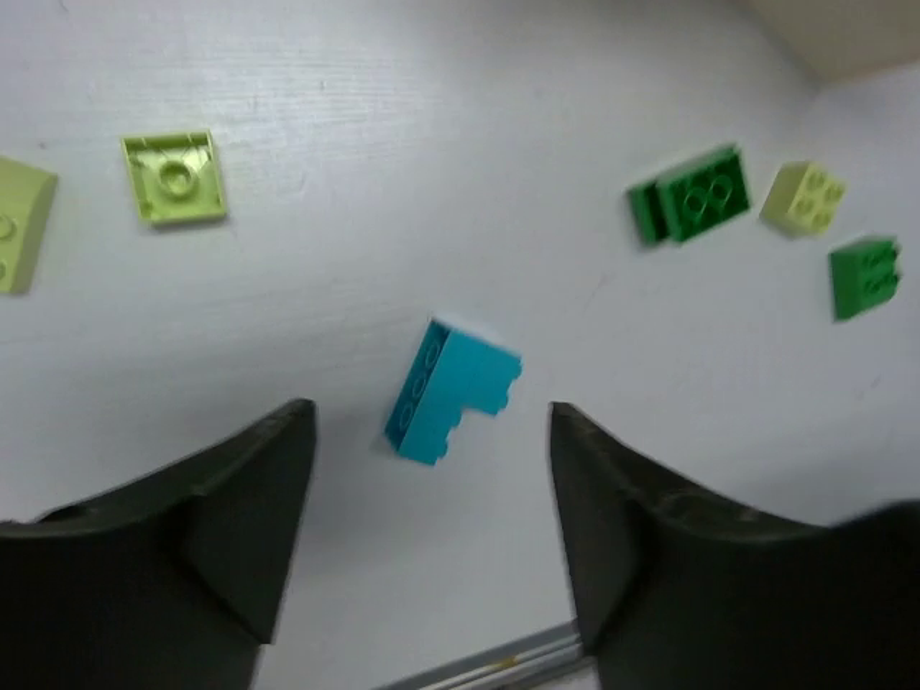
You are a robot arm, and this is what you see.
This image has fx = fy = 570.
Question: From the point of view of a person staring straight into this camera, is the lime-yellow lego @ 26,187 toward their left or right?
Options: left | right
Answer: right

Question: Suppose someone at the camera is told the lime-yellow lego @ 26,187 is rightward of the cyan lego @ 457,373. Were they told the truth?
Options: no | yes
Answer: no

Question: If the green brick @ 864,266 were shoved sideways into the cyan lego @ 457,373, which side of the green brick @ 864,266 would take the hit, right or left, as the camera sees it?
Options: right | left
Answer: left

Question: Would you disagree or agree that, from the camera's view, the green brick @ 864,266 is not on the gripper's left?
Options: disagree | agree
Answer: agree

